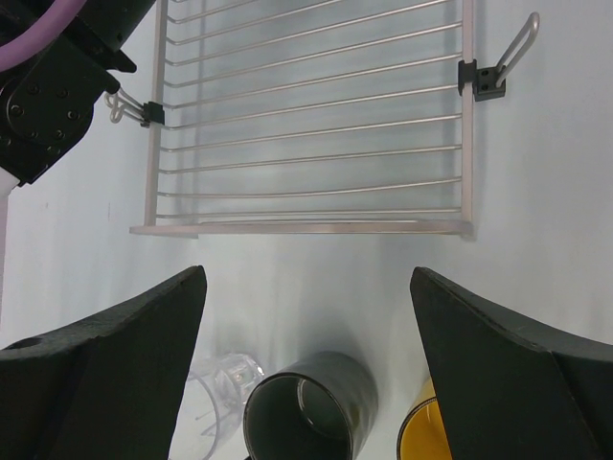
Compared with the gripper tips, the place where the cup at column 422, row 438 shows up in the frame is lower.
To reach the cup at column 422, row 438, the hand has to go right.
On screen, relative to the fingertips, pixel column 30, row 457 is lower.
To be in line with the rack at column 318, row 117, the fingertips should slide 1 cm right.
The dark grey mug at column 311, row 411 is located 25 cm from the end effector's fingertips.
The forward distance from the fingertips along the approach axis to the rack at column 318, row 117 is 24 cm.
